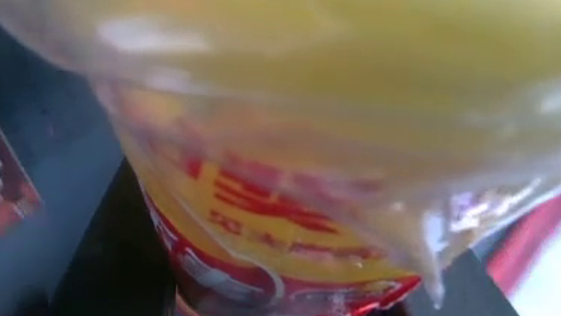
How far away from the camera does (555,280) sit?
46.5 centimetres

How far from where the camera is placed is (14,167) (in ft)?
1.042

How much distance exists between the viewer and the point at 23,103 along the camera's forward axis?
0.346 meters

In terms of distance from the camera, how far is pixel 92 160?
1.255 feet

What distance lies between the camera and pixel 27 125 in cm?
36.0

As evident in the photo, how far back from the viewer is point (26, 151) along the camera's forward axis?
37.2cm

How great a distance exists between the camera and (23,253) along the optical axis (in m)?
0.330

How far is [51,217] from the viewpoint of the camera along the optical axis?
349mm

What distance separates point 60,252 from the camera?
33.3 centimetres
